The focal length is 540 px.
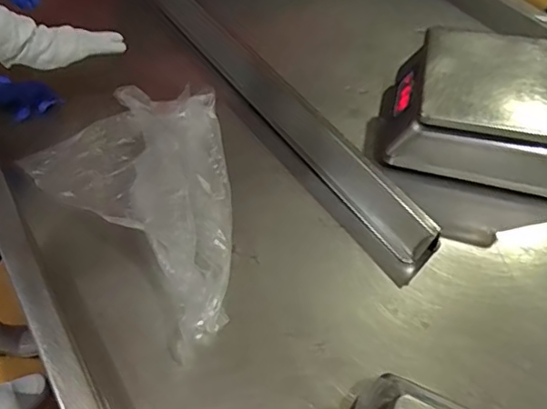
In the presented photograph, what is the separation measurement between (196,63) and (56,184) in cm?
44.1

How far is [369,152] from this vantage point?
896 millimetres

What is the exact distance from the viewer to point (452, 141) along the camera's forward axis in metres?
0.825

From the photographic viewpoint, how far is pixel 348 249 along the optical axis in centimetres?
76.2

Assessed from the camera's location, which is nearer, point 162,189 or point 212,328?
point 212,328

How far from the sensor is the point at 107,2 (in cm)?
120.0

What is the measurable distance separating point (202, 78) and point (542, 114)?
1.741 ft

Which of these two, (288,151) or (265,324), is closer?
(265,324)

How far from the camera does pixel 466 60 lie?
866 millimetres

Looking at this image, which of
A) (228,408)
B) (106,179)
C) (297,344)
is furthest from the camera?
(106,179)

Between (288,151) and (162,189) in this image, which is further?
(288,151)

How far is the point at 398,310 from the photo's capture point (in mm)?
695

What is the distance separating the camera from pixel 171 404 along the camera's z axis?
57.2 centimetres

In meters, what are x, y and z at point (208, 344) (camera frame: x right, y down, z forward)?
(-0.078, 0.167, 0.628)

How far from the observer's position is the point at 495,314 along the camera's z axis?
71.1 centimetres

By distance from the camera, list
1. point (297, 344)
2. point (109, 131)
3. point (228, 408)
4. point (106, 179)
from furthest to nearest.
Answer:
point (109, 131), point (106, 179), point (297, 344), point (228, 408)

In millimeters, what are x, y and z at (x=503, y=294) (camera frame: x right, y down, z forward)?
(288, 118, 733)

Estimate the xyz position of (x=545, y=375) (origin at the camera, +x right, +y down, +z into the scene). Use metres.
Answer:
(0.309, 0.200, 0.665)

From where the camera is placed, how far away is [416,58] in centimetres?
94.2

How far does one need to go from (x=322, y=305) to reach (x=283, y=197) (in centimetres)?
18.4

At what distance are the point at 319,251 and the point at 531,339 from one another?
271mm

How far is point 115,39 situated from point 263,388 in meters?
0.581

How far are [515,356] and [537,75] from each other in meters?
0.416
